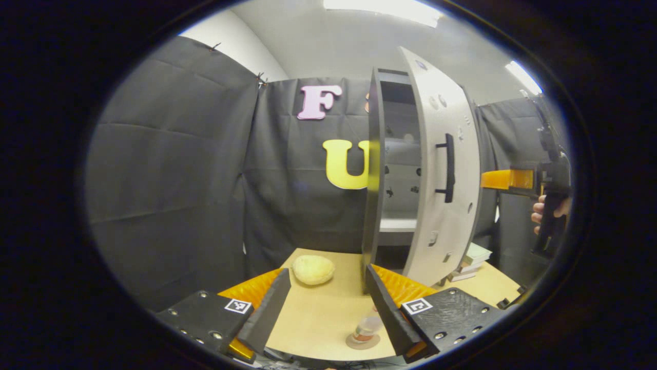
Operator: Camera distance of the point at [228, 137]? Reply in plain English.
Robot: The camera is separated from the point at [228, 137] by 80 cm.
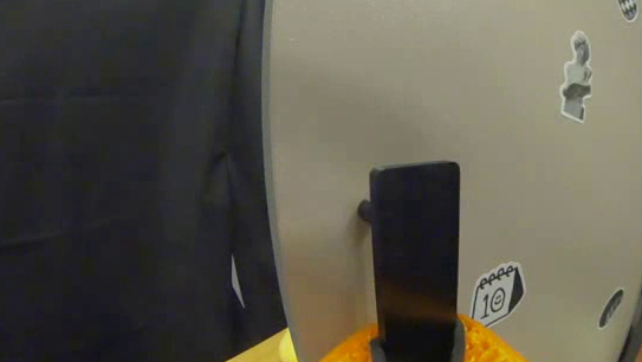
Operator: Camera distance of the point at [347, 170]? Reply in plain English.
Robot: The camera is separated from the point at [347, 170] by 14 cm.
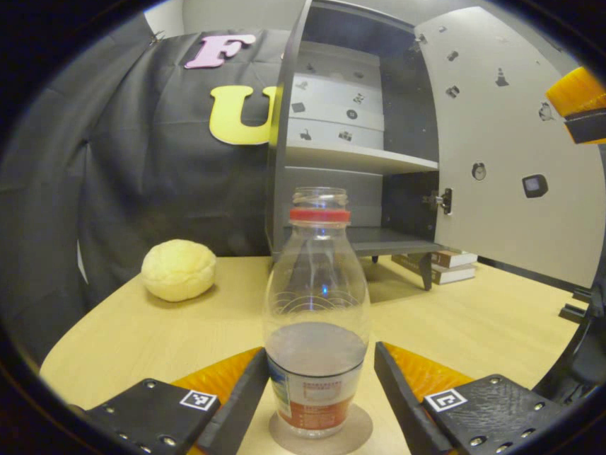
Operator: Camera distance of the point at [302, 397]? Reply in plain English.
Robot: The camera is separated from the point at [302, 397] by 10 cm.
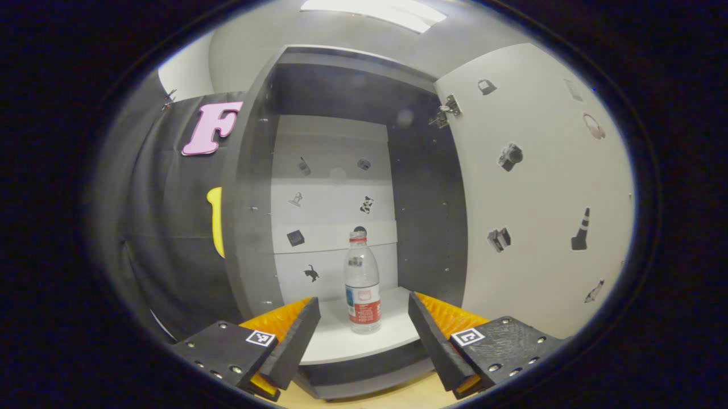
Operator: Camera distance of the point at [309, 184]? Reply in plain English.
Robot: The camera is separated from the point at [309, 184] by 48 cm.
